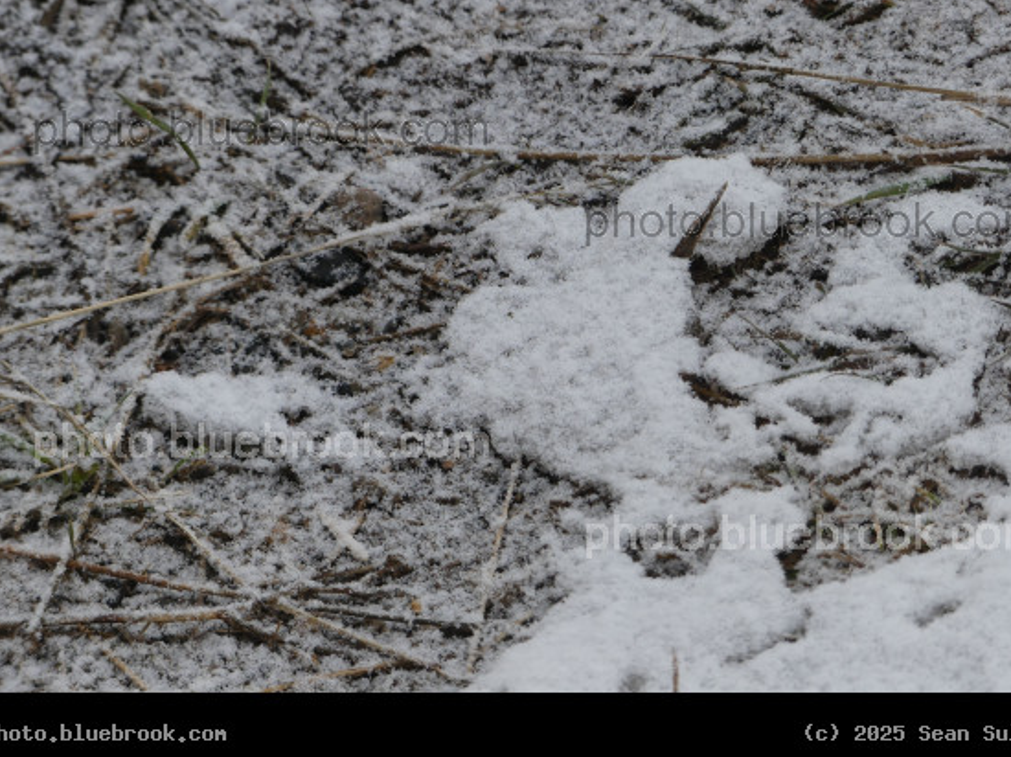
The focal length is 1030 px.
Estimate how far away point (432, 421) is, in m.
0.416
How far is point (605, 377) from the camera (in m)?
0.413
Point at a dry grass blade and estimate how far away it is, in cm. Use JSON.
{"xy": [223, 274], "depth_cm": 45.0}
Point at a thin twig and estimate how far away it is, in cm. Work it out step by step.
Pixel: (491, 568)
Edges: (469, 669), (517, 460)
Apparent size = sqrt((517 - 469)^2 + (669 - 460)^2) = 214 px
Actual size ≈ 8.1 cm
Distance from the camera = focal length * actual size / apparent size = 1030 * 8.1 / 214 = 39.0 cm
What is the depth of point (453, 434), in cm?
41.3
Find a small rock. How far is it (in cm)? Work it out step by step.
Pixel: (335, 271)
Edges: (296, 267), (366, 271)
Apparent size = sqrt((366 - 296)^2 + (271 - 267)^2) = 70 px
Actual size ≈ 3.1 cm
Distance from the camera = focal length * actual size / apparent size = 1030 * 3.1 / 70 = 45.6 cm
